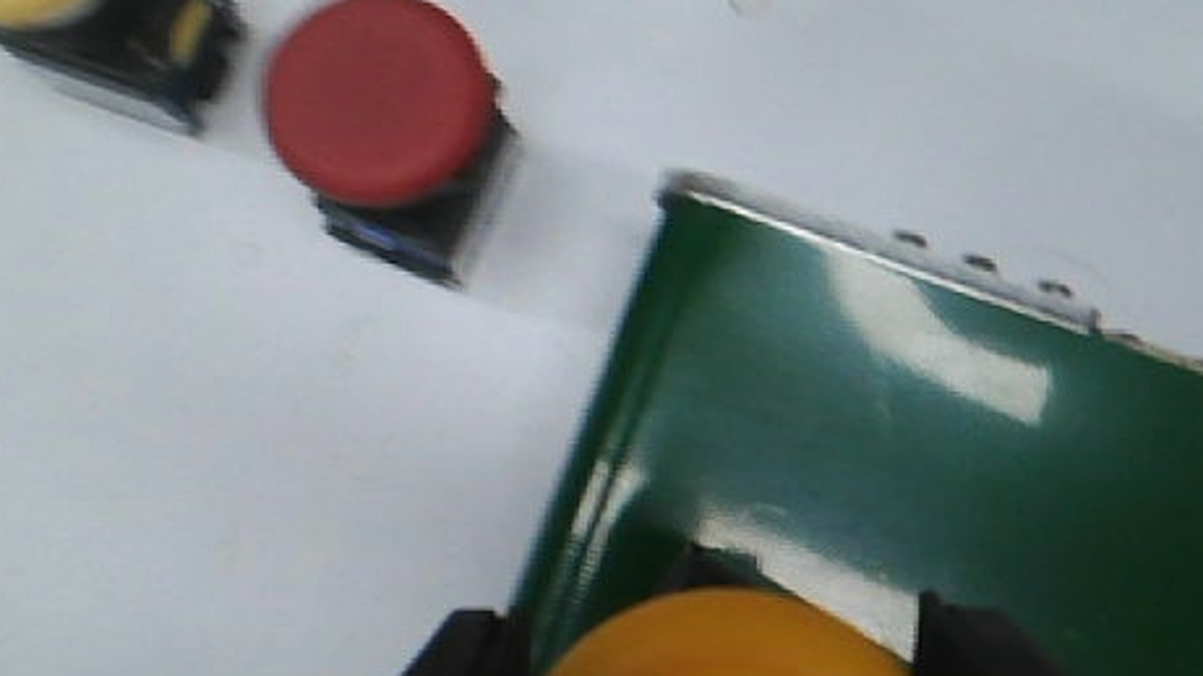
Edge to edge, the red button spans 3.8 centimeters.
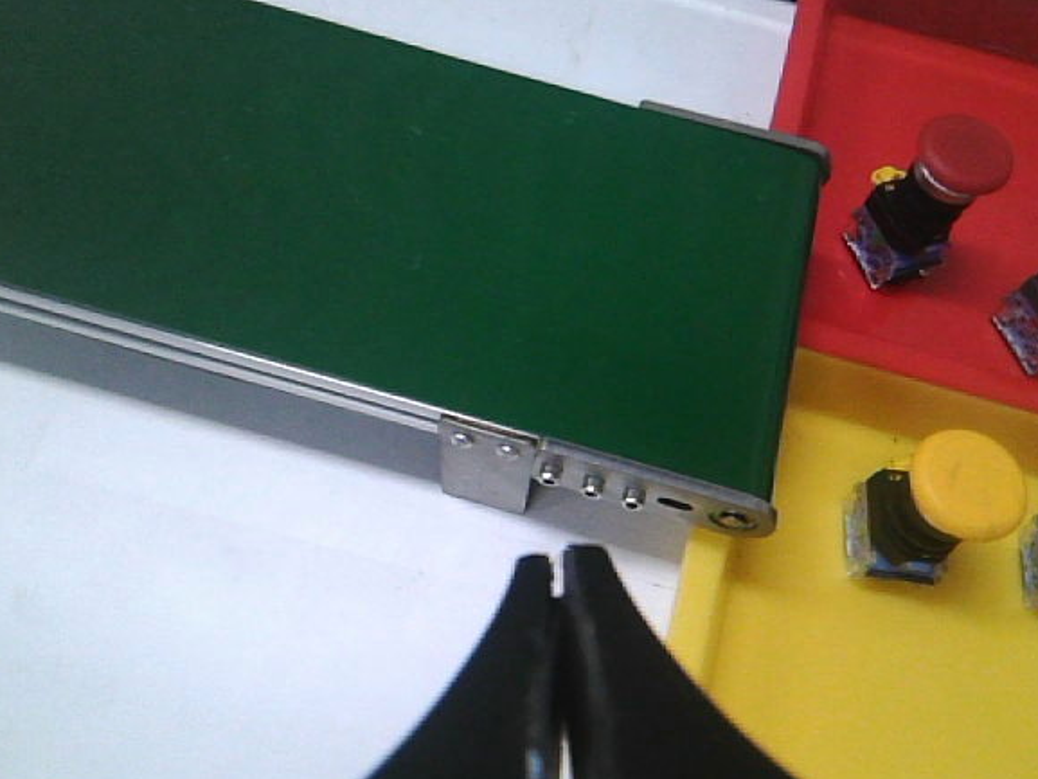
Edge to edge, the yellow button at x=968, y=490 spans 3.6 centimeters.
